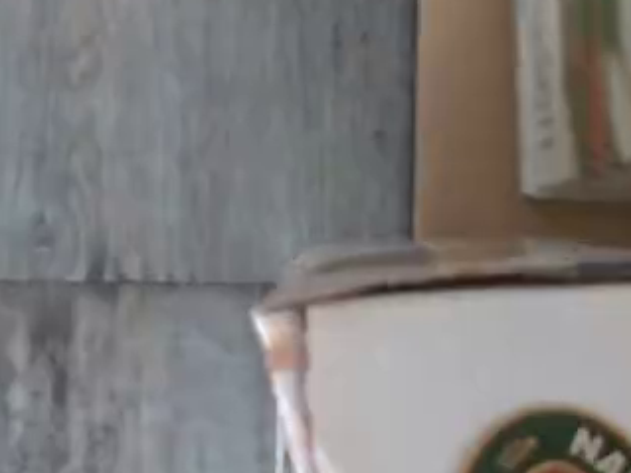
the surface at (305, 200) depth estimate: 0.421 m
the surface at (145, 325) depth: 0.421 m
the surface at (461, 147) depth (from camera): 0.341 m
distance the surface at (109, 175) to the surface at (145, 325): 0.055 m
